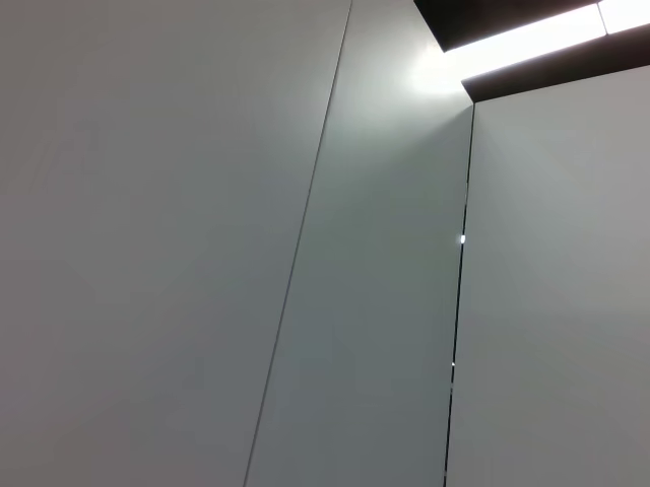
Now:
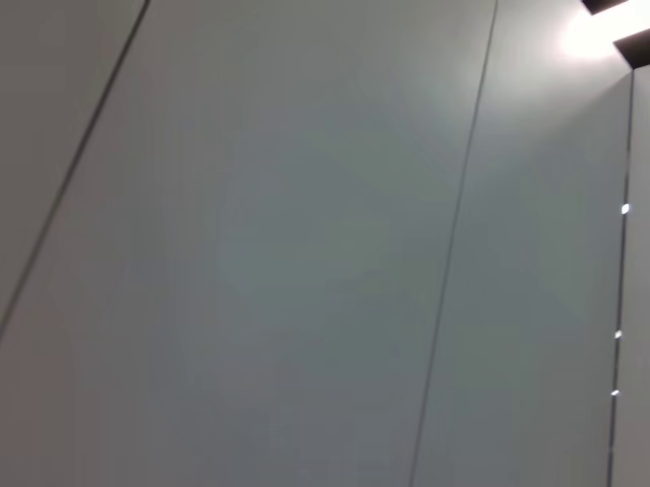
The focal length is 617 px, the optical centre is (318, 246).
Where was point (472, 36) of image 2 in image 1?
[323, 46]
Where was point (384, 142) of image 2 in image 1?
[222, 149]
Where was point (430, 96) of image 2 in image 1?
[276, 105]
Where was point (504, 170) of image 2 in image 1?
[351, 192]
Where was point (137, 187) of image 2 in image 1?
out of view
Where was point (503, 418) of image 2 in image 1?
[341, 458]
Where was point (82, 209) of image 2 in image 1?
out of view
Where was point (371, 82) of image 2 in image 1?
[209, 80]
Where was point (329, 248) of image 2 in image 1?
[148, 268]
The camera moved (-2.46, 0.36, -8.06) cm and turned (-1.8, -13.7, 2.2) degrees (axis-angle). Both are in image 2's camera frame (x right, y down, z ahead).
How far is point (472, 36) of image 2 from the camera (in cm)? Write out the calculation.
Match in image 1: (323, 46)
Lens distortion: small
Corrected for the turn = (323, 46) rotated by (1.8, 13.7, -2.2) degrees = (466, 15)
Disparity in y = 15 - 36 = -21 px
Pixels from centre = 15 - 246 = -231 px
Depth = (focal length × move down - pixels from centre × move ahead) / disparity = (617 × 0.36 - (-231) × (-8.06)) / (-21) = (222.12 - 1861.86) / (-21) = -1639.74 / (-21) = 78.1 cm
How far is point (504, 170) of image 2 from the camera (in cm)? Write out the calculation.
Match in image 1: (351, 192)
Lens distortion: small
Corrected for the turn = (351, 192) rotated by (1.8, 13.7, -2.2) degrees = (502, 165)
Disparity in y = 165 - 170 = -5 px, too small to triangulate
Estimated depth ≈ 82.1 cm
